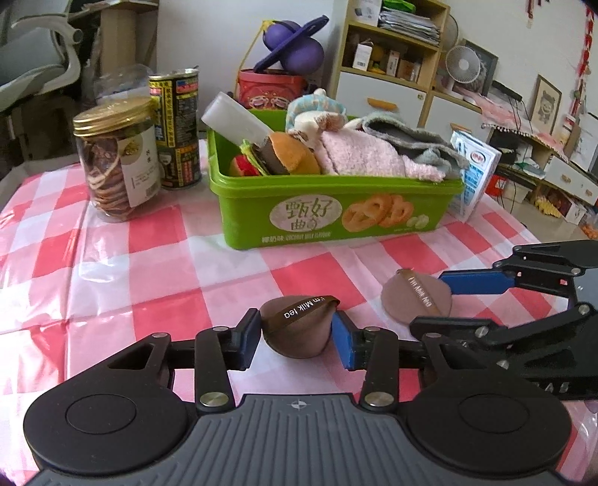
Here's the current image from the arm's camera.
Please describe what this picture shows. The picture shows black robotic grippers handling small, brown, soft objects at a table with a red and white checked cloth, on which stand a green container of assorted items, a jar and a can, with household furniture in the background.
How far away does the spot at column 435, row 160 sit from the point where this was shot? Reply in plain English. Maybe 8.7 in.
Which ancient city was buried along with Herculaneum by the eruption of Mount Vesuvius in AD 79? Pompeii
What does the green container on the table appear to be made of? The green container appears to be made of plastic.
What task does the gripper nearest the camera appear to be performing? The gripper appears to be grasping or releasing a small, soft brown object at the table.
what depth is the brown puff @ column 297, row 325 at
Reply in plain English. 5.6 in.
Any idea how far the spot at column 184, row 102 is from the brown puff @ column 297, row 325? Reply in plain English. It's about 9.2 in.
